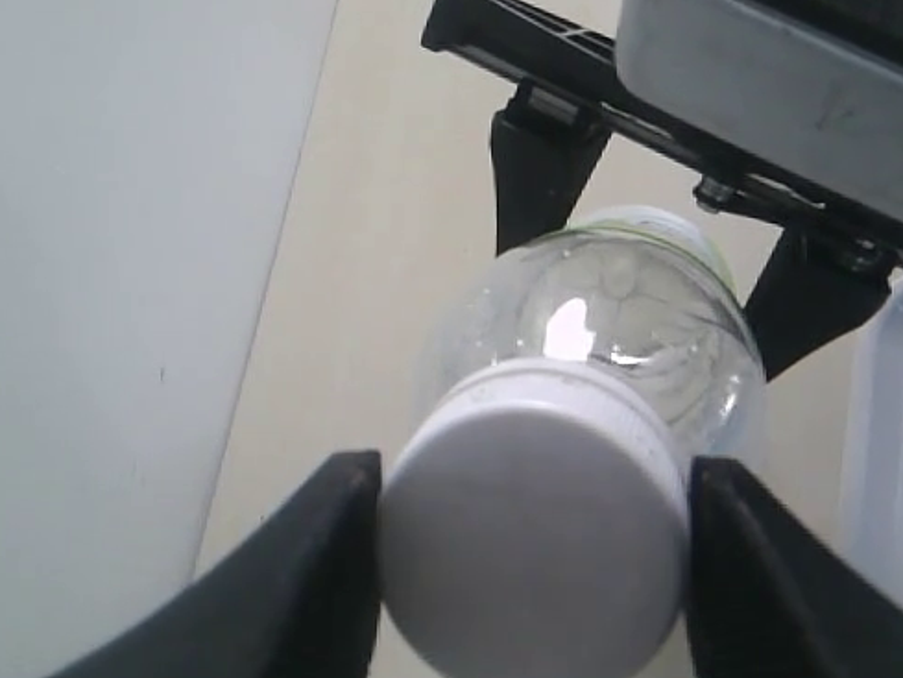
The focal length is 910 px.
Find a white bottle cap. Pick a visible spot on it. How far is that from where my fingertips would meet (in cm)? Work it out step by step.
Where the fingertips would meet: at (546, 523), depth ≈ 12.0 cm
White bottle cap: at (534, 516), depth ≈ 10.3 cm
Ahead = object depth - fingertip depth = 10.3 - 12.0 = -1.7 cm
Right of the fingertips ≈ -0.2 cm
Down from the fingertips ≈ -0.5 cm
Straight-line distance = √(ahead² + right² + down²) = √((-1.7)² + (-0.2)² + (-0.5)²) = 1.8 cm
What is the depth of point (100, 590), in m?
0.322
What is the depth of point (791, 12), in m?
0.120
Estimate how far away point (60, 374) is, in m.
0.322
